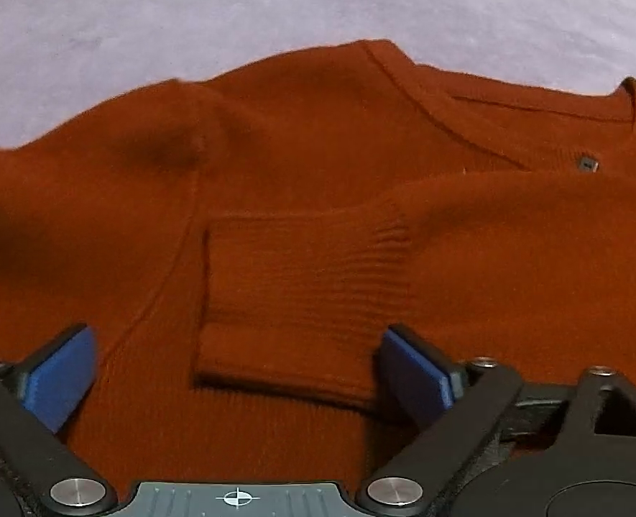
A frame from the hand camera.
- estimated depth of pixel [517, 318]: 17.5 centimeters
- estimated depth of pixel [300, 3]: 29.2 centimeters
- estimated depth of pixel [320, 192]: 19.8 centimeters
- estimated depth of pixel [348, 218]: 18.9 centimeters
